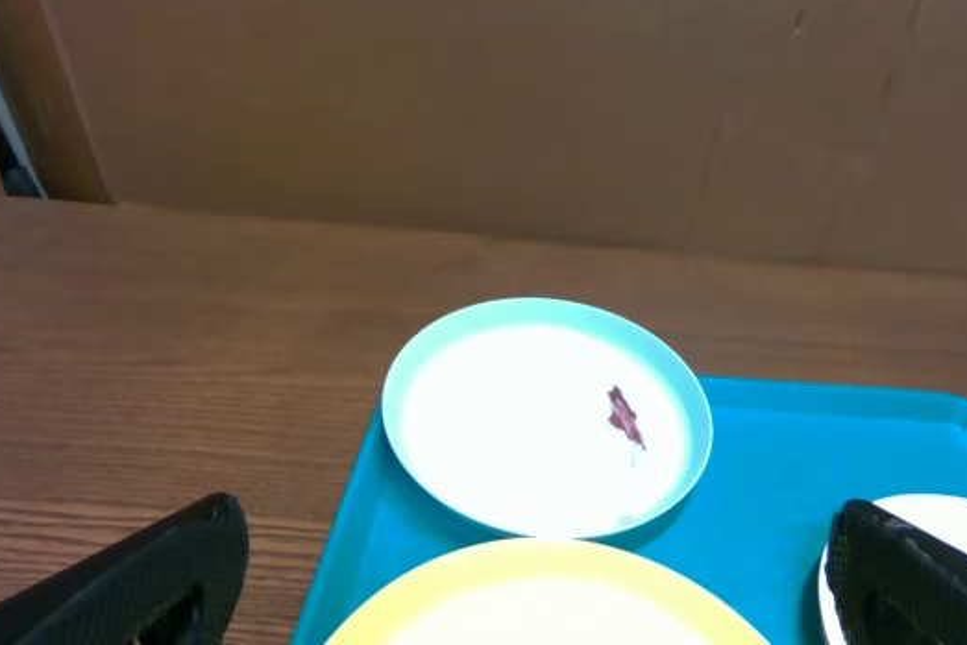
Q1. you're the gripper. is the light blue plate located at [544, 414] less than 60 cm from your fingertips?
A: Yes
B: No
A1. A

Q2. fingers -> the yellow-green plate located at [544, 599]: lateral, vertical, depth?
A: 0.3 cm right, then 15.0 cm down, then 10.5 cm forward
B: 0.3 cm right, then 15.0 cm up, then 10.5 cm forward
A2. A

